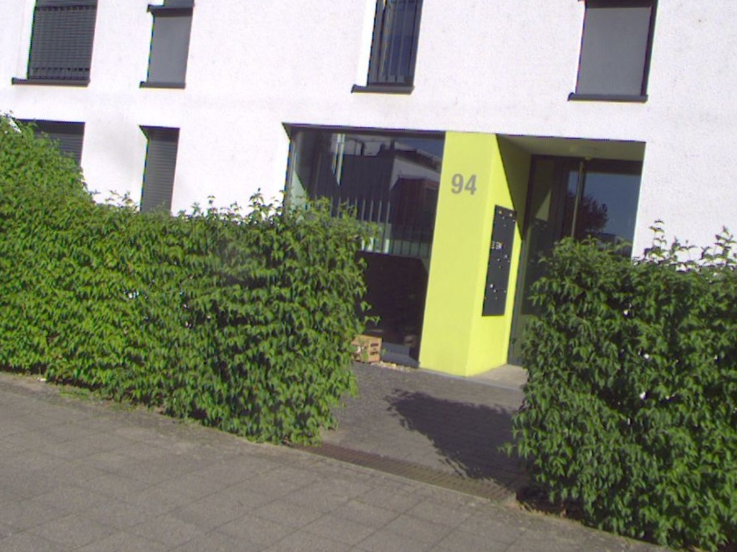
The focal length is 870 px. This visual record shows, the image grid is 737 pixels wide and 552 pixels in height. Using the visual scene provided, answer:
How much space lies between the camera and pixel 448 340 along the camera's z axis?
9076 mm

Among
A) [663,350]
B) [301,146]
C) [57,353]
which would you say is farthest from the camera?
[301,146]

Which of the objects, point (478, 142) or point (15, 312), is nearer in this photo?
point (15, 312)

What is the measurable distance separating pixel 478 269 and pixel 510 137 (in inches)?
52.6

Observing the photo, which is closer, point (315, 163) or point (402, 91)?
point (402, 91)

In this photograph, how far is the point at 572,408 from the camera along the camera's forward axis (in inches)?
194

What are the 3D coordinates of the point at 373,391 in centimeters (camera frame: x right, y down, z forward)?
(4, 101, 784)

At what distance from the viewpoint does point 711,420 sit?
15.2ft

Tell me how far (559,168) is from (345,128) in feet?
8.08

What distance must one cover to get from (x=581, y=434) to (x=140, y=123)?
25.7 ft

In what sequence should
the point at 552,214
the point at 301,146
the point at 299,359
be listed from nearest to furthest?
the point at 299,359 → the point at 301,146 → the point at 552,214

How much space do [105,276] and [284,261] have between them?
1665 mm

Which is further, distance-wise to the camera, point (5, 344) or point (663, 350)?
point (5, 344)

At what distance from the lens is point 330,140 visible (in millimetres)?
11366

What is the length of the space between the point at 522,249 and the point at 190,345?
5127mm

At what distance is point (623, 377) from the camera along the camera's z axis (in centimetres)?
483

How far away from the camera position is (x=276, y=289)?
569 cm

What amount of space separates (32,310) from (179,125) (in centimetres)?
454

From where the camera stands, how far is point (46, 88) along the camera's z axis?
11804 mm

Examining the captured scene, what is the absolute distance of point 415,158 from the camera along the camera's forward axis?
13.6 m

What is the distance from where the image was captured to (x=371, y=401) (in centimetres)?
741

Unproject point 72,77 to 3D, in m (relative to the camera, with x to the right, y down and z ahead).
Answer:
(-4.10, -2.64, 11.82)

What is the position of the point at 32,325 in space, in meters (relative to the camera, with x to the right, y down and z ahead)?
(-2.69, 0.37, 6.80)
